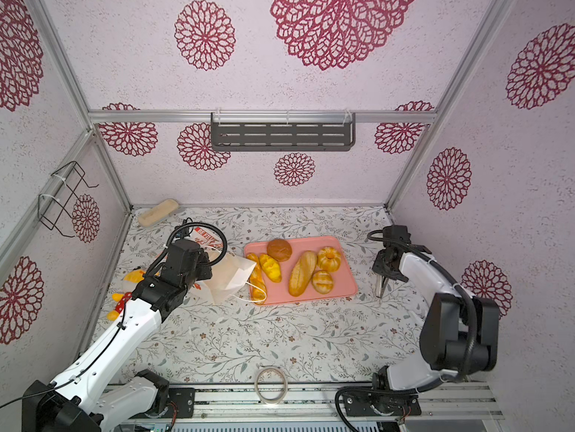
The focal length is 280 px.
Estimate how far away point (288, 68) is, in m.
0.85
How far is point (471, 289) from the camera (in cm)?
84.3
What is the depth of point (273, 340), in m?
0.87
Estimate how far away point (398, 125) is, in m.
1.00
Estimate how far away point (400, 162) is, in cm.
111.8
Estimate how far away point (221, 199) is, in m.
1.26
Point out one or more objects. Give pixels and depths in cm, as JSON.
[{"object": "clear tape roll", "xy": [285, 378], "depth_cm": 78.0}]
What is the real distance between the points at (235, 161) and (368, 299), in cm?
71.3
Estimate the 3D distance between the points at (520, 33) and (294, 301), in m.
0.93
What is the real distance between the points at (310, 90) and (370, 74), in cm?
18.3
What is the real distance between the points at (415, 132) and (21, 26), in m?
1.24
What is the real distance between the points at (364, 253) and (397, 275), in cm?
27.1
